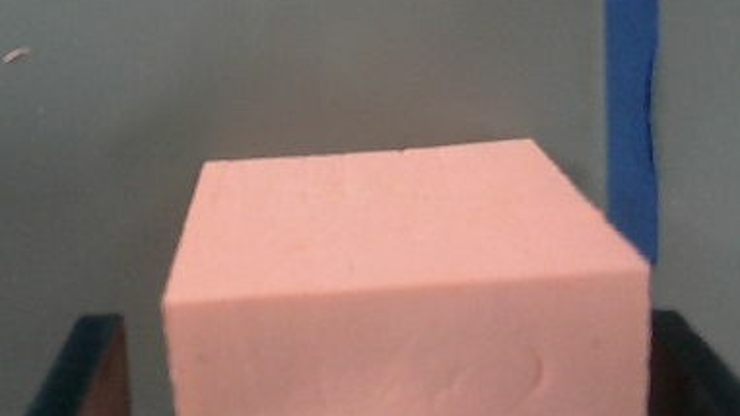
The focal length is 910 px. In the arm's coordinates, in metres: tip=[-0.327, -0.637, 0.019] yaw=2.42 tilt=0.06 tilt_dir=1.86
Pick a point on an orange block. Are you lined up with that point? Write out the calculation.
Orange block: pixel (408, 331)
Spot straight below the gripper: (376, 344)
Error right in the image ~ 0.001 m
Error up in the image ~ 0.022 m
Image right, in the arm's axes = (cos(yaw), sin(yaw)) = (cos(2.42), sin(2.42)) = (-0.751, 0.661)
Image up, in the arm's axes = (-sin(yaw), cos(yaw)) = (-0.661, -0.751)
Move = error right * image right + error up * image up = 0.001 * (-0.751, 0.661) + 0.022 * (-0.661, -0.751) = (-0.015, -0.016) m
New position = tip + move = (-0.327, -0.637) + (-0.015, -0.016) = (-0.342, -0.653) m
Length of the move = sqrt((-0.015)**2 + (-0.016)**2) = 0.022 m
Lined up (within 0.02 m)? 0.022 >= 0.02, so no
